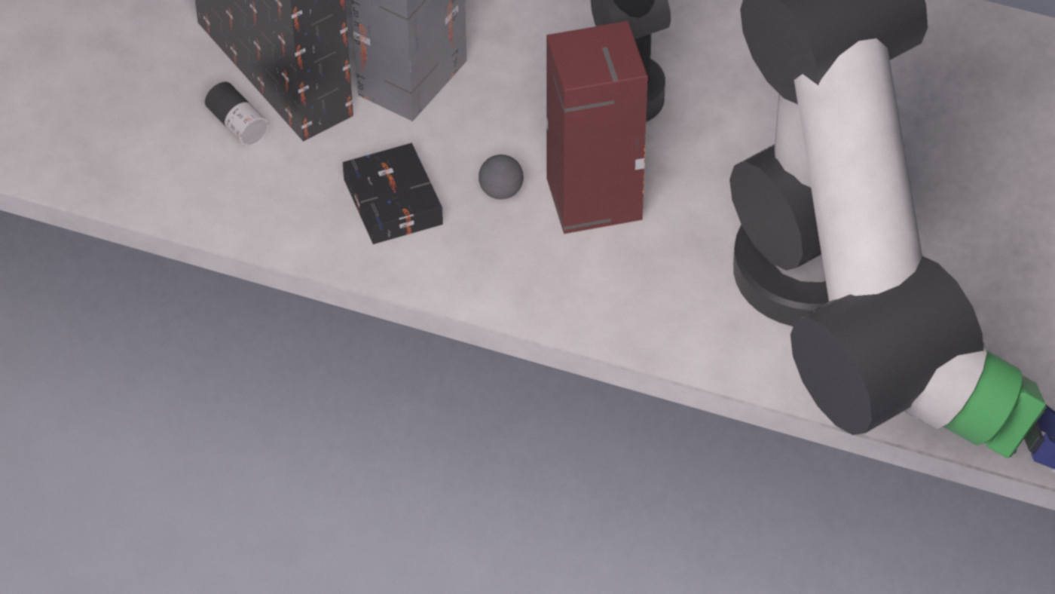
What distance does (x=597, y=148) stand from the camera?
9.406ft

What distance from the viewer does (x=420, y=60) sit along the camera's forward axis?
299.6 cm

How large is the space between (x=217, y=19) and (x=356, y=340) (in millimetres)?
765

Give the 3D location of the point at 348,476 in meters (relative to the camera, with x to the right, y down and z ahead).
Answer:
(-0.207, 0.207, 3.631)

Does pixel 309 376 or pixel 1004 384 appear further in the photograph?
pixel 309 376

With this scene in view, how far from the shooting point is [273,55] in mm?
2982

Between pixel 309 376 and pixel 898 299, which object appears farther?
pixel 309 376

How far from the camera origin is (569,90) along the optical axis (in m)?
2.80

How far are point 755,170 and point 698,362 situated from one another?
191mm

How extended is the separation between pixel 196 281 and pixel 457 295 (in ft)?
3.19

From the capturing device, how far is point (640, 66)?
2.81 m

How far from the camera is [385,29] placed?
2.96 m

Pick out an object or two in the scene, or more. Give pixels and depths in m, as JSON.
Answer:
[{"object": "ball", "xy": [500, 176], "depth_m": 2.946}, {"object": "battery", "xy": [236, 113], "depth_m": 3.007}]

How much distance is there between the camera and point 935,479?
11.888ft

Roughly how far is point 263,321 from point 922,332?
4.566 feet

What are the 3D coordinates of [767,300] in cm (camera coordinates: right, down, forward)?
(21.8, 0.3, 286.3)

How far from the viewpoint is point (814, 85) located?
8.581 ft

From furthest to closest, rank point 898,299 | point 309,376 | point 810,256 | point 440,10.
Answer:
point 309,376 → point 440,10 → point 810,256 → point 898,299
